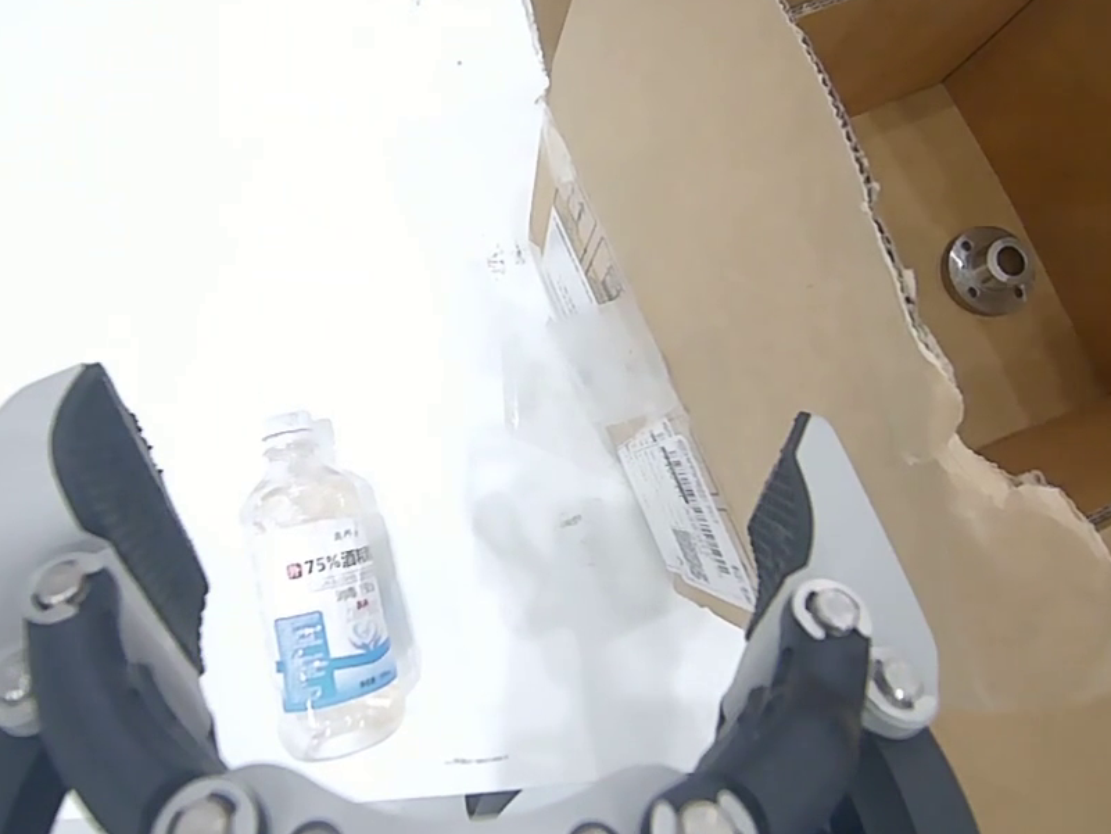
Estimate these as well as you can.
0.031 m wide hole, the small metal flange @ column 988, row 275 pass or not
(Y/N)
N.
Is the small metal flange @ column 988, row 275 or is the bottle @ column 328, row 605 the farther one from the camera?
That's the small metal flange.
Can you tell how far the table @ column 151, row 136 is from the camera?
I'd say 44.6 cm.
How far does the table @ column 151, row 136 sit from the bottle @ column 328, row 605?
Approximately 33.6 cm.
